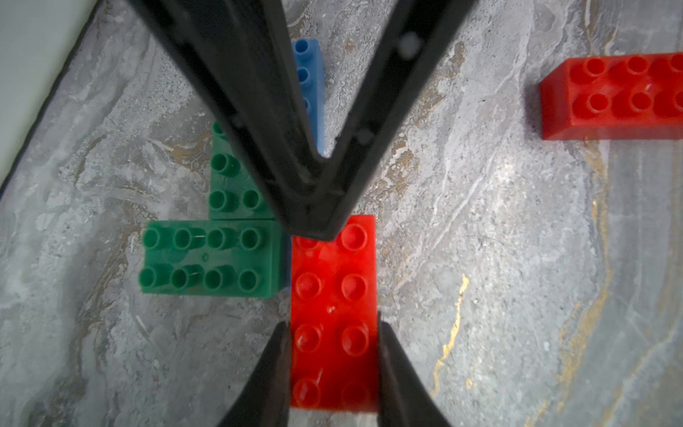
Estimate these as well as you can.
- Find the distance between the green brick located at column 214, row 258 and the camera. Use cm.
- 11.0 centimeters
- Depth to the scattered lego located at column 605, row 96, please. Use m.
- 0.107 meters
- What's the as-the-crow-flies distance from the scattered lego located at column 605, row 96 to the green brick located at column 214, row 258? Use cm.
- 19.0 centimeters
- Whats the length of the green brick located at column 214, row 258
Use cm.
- 6.8 centimeters
